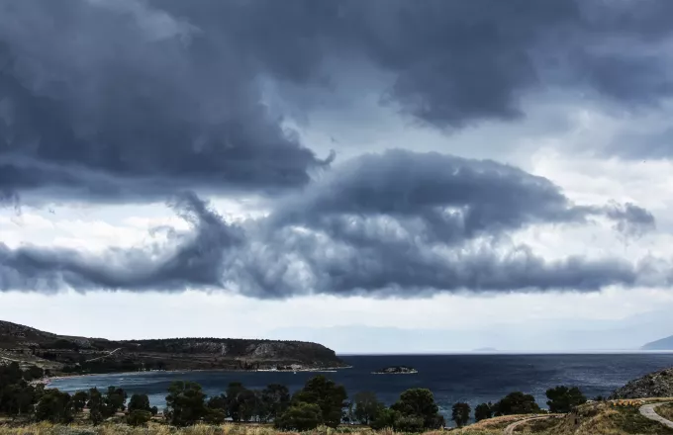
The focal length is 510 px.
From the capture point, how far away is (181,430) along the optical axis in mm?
35375

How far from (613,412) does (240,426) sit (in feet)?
143

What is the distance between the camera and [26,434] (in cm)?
2981

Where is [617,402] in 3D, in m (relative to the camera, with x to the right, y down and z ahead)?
(36.69, 24.27, 67.25)

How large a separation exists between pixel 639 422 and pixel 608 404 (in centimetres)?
1120

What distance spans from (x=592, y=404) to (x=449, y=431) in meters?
30.7

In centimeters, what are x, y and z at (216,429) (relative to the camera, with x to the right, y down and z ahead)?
(-864, 1526, 3697)

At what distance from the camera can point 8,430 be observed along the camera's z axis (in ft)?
105

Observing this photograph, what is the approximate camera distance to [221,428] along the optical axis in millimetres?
37031

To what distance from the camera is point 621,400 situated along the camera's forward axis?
71.1 m

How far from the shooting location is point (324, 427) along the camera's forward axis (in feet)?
163

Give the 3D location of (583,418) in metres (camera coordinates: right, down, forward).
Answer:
(29.52, 24.07, 61.47)

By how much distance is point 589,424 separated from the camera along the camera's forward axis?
5722 cm

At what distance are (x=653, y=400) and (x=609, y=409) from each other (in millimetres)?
12566

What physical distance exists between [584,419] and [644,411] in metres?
6.65

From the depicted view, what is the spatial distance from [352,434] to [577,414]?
39.7 m

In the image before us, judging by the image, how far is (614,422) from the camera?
55531 mm

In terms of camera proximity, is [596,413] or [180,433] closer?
[180,433]

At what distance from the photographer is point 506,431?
63500mm
